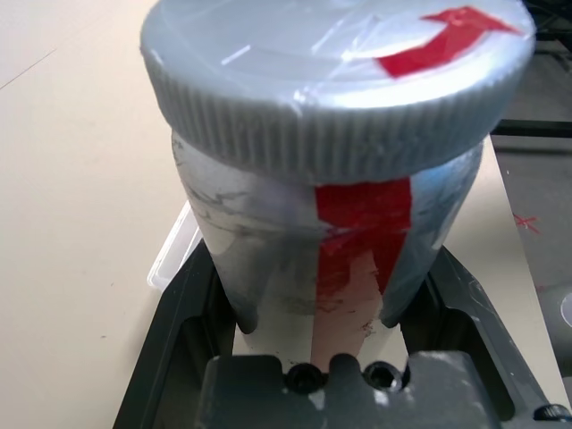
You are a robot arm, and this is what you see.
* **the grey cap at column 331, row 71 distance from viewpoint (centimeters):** 4
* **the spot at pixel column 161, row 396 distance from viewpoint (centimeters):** 7
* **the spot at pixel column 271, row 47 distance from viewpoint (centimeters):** 5
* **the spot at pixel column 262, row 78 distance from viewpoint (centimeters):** 4
